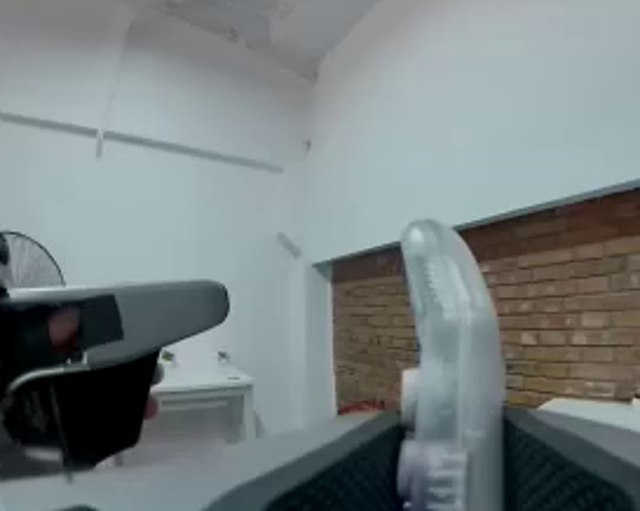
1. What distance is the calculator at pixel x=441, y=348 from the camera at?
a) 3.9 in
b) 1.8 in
a
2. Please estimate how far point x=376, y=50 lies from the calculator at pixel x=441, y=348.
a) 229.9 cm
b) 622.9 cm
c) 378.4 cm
a
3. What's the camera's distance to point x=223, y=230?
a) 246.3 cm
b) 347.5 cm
a
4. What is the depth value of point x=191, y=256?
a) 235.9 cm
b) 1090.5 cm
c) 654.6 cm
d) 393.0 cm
a
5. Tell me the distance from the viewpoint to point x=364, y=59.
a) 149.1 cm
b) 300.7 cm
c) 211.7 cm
c
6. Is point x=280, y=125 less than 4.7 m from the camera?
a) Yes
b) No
a
